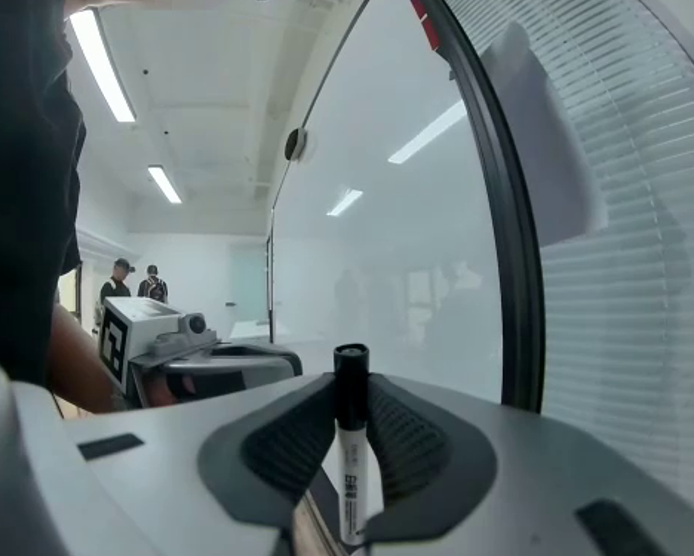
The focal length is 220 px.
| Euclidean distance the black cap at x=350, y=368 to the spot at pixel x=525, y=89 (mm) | 205 |
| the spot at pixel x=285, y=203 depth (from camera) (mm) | 823 |
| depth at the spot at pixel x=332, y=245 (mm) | 376 |
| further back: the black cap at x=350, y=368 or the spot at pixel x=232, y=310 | spot at pixel x=232, y=310 |
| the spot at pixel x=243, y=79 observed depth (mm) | 1855 |
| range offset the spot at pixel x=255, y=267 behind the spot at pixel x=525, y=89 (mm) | 4527 |
